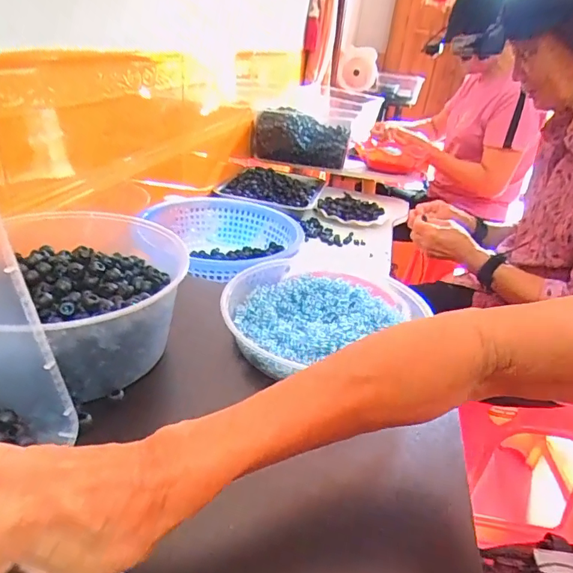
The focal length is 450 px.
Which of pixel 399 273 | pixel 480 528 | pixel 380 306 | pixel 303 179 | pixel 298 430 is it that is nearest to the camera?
pixel 298 430

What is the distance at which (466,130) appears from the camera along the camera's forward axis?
4.583 ft

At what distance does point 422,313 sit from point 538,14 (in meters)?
0.550

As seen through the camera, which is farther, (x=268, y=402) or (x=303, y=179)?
(x=303, y=179)

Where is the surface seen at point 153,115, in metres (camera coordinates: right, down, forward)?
(-0.311, -0.400, 1.058)

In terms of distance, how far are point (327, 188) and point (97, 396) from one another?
0.936m

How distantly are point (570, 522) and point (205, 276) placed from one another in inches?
40.30

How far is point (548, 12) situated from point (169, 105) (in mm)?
751

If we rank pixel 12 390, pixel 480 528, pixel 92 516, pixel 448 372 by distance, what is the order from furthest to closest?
pixel 480 528, pixel 12 390, pixel 448 372, pixel 92 516

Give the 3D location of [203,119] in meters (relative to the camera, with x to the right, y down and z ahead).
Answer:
(-0.210, -0.422, 1.141)

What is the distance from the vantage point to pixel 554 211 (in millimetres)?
793

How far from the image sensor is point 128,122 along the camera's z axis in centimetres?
107.0

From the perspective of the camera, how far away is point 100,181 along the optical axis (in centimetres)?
81.2

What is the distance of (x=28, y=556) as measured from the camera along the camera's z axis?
0.205m

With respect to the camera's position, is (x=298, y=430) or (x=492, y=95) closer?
(x=298, y=430)

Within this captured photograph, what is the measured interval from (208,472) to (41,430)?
17.4cm

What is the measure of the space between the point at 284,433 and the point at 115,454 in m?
0.092

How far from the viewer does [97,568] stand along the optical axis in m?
0.214

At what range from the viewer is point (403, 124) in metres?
1.504

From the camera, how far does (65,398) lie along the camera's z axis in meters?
0.335

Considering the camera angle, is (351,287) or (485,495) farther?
(485,495)

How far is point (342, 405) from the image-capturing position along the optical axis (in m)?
0.269

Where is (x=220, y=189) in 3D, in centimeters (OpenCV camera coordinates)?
(-16.3, -23.8, 110.8)
